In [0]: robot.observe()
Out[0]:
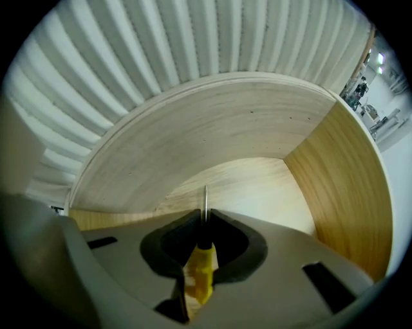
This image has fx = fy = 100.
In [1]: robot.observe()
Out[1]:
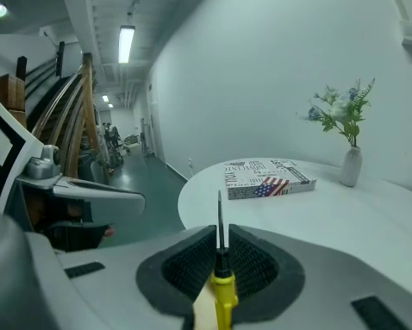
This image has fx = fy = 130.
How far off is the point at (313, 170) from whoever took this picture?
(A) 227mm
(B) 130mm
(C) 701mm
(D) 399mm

D

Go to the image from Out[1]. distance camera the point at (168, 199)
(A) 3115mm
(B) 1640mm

B

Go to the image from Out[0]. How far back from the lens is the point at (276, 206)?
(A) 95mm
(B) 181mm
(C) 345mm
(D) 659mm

A

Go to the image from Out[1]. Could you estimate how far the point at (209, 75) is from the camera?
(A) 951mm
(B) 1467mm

A

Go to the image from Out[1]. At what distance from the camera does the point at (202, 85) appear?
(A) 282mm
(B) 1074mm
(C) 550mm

B

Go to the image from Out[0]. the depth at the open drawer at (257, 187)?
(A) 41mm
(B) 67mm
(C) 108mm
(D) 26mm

C

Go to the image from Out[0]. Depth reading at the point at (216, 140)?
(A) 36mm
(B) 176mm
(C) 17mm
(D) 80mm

D

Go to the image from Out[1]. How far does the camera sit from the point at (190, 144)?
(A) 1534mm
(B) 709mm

A

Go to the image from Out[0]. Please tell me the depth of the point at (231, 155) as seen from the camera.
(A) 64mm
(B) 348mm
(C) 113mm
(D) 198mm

C

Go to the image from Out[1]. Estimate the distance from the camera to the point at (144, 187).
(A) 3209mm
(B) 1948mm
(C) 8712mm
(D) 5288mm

B

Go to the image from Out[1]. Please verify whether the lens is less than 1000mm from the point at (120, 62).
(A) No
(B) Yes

A

